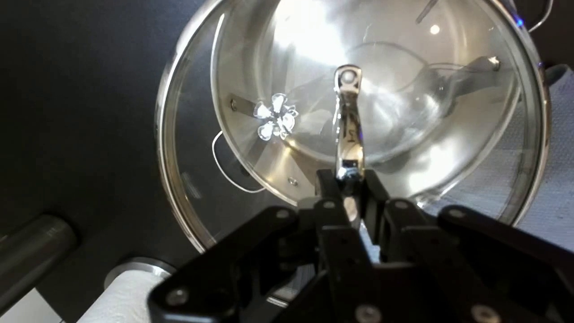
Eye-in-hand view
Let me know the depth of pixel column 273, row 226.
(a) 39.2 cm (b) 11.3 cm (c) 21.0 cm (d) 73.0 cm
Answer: (b)
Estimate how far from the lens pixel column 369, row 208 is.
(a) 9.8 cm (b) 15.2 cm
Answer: (b)
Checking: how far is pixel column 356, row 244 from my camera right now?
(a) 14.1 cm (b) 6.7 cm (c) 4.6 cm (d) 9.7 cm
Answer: (d)
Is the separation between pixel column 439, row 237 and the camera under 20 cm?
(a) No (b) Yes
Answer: (b)
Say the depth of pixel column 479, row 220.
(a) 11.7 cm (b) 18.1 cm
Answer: (a)
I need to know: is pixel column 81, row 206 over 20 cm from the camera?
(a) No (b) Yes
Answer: (b)
